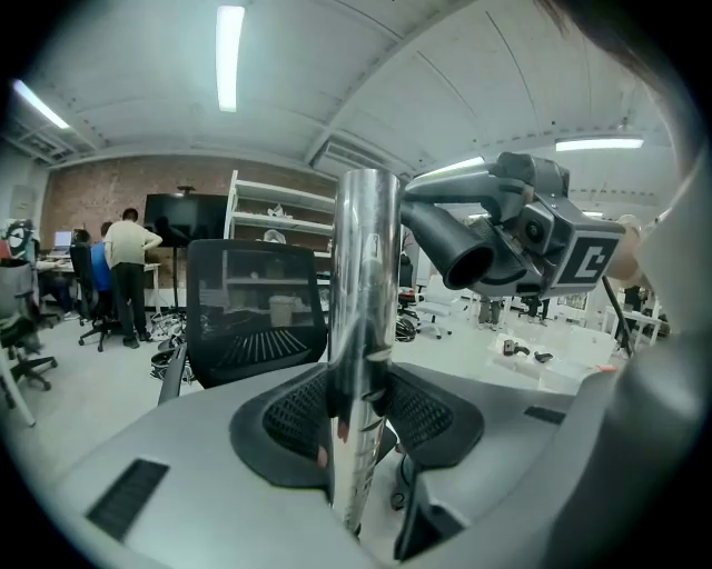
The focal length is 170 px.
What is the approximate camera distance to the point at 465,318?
132.69 inches

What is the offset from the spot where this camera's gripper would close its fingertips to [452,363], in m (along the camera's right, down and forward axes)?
(1.065, 0.854, 1.507)

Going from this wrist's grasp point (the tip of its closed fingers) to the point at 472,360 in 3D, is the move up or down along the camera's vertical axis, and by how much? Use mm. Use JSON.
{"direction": "down", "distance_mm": 876}

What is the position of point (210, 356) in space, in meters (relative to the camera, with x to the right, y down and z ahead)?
(-0.451, 0.232, 0.410)

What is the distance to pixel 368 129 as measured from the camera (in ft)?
6.859

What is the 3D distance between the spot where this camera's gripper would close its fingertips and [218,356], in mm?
577

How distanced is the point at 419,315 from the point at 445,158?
10.220 feet

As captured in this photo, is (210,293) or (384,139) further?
(384,139)

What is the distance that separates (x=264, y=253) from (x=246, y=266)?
8.6cm

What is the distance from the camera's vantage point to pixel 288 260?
66.9cm

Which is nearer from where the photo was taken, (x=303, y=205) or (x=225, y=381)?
(x=225, y=381)

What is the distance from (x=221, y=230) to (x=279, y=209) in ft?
2.970

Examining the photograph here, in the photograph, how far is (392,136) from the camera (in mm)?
2192

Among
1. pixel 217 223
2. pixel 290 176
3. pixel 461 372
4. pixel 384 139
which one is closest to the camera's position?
pixel 461 372

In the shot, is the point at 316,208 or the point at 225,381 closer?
the point at 225,381

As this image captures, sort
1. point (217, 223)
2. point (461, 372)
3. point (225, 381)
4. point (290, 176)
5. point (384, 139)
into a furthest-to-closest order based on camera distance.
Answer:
point (290, 176), point (384, 139), point (217, 223), point (461, 372), point (225, 381)

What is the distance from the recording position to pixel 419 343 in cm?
207.9

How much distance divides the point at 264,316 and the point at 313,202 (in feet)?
8.648

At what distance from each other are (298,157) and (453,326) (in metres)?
4.484

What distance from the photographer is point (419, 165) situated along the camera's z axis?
2912 millimetres

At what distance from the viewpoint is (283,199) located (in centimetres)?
252.8

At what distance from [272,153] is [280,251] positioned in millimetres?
3043

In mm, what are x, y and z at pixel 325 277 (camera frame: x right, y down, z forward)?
(-505, -84, 2846)

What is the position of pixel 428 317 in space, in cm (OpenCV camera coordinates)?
(147.6, 70.5, 319.9)

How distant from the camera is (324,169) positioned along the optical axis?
2.880 meters

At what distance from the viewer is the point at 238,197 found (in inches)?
90.96

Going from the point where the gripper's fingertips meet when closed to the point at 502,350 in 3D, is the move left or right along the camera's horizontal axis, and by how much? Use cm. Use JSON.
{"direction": "right", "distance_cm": 110.6}
